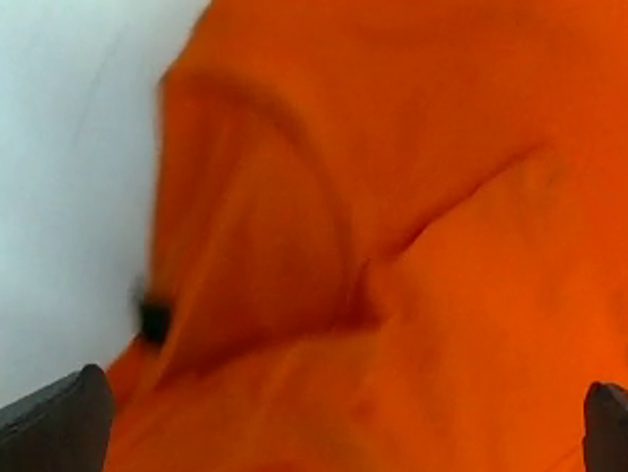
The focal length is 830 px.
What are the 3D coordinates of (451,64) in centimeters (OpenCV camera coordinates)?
(4.8, -5.9, 29.0)

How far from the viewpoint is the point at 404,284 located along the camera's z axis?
0.298 m

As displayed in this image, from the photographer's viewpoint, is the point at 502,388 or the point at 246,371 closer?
the point at 246,371

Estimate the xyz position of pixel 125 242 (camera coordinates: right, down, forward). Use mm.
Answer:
(-61, 3, 277)

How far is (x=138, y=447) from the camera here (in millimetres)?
278

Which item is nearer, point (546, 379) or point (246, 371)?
point (246, 371)

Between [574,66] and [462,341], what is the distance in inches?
4.34

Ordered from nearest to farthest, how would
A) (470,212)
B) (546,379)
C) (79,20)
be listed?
1. (79,20)
2. (470,212)
3. (546,379)

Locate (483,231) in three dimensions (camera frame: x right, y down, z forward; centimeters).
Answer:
(6.3, -0.1, 30.5)

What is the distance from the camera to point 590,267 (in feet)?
1.065

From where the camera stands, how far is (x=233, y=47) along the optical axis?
10.29 inches

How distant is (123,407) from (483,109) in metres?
0.162

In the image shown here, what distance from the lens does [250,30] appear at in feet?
0.867

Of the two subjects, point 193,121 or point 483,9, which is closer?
point 193,121

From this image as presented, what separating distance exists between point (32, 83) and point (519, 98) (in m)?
0.164

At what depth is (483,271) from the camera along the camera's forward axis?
0.308m

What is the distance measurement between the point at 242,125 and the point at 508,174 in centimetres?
10.2

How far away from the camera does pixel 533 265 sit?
31.5 centimetres

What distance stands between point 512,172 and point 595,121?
4.0 cm

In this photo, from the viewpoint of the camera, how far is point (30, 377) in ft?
0.913

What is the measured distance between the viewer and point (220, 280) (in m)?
0.274

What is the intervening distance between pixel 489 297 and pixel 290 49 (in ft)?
0.388

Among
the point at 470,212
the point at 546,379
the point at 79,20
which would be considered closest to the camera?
the point at 79,20
